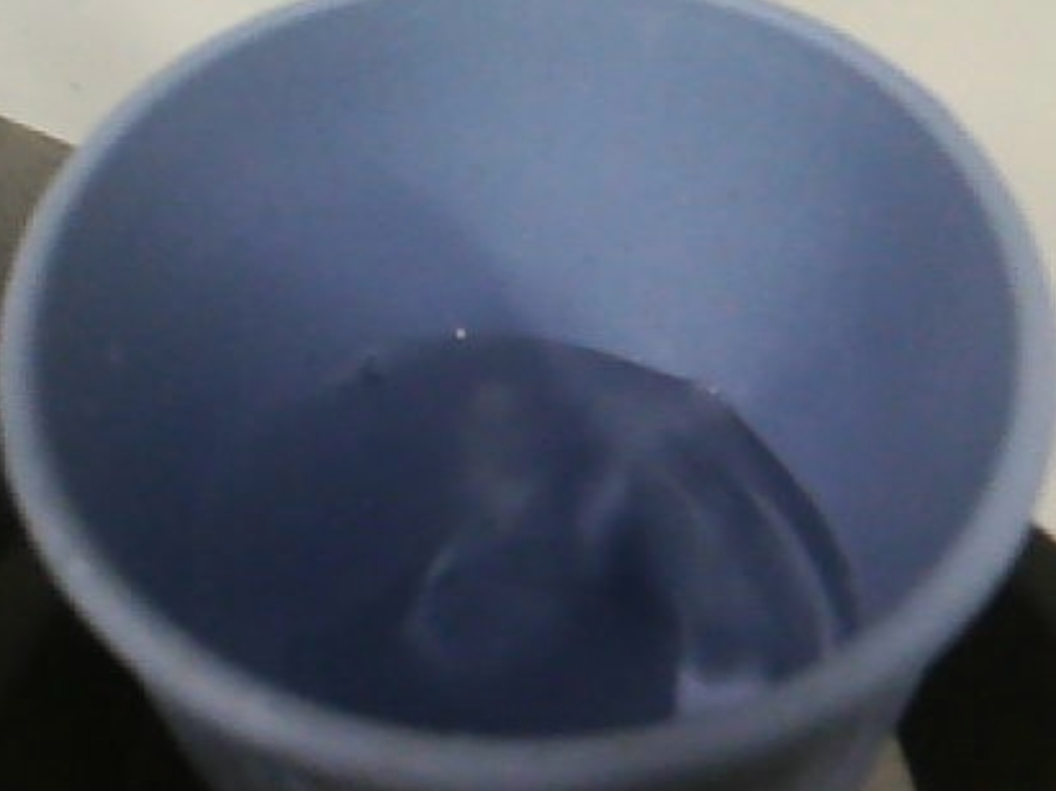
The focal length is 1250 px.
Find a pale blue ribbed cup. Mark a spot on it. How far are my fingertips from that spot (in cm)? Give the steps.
Where the fingertips would meet: at (539, 561), depth ≈ 11.7 cm
Pale blue ribbed cup: at (643, 168), depth ≈ 14.8 cm
Forward = object depth − fingertip depth = 14.8 − 11.7 = 3.1 cm
Right of the fingertips ≈ 1.2 cm
Down from the fingertips ≈ -3.8 cm
Straight-line distance = √(forward² + right² + down²) = √(3.1² + 1.2² + (-3.8)²) = 5.0 cm
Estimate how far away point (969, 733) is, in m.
0.10
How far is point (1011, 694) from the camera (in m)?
0.09
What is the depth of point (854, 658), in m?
0.07
